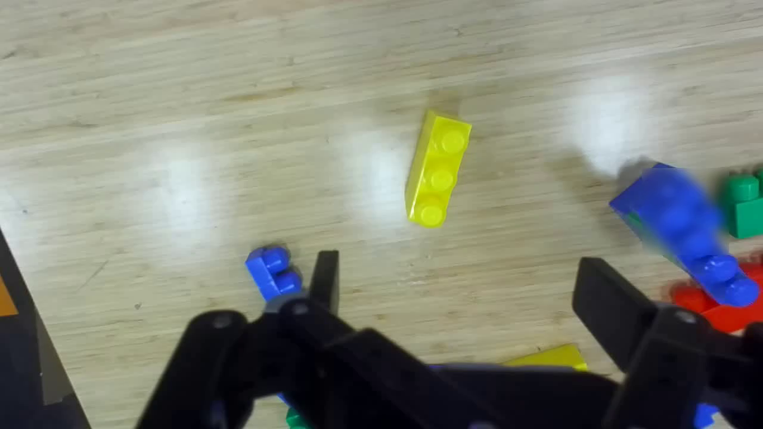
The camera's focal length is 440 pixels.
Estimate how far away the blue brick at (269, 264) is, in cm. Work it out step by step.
Real size ≈ 5.5 cm
Opposite edges: (261, 248), (283, 293)
Size in the image = √((283 - 261)² + (293 - 248)²) = 50 px
Depth = focal length · real size / size in the image = 440 · 5.5 / 50 = 48.4 cm
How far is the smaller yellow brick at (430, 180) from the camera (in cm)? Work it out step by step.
Real size ≈ 9.4 cm
Opposite edges: (418, 223), (450, 118)
Size in the image = √((450 - 418)² + (223 - 118)²) = 110 px
Depth = focal length · real size / size in the image = 440 · 9.4 / 110 = 37.6 cm
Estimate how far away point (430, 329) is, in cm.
51.8
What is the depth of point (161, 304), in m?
0.520
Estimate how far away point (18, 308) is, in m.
1.343
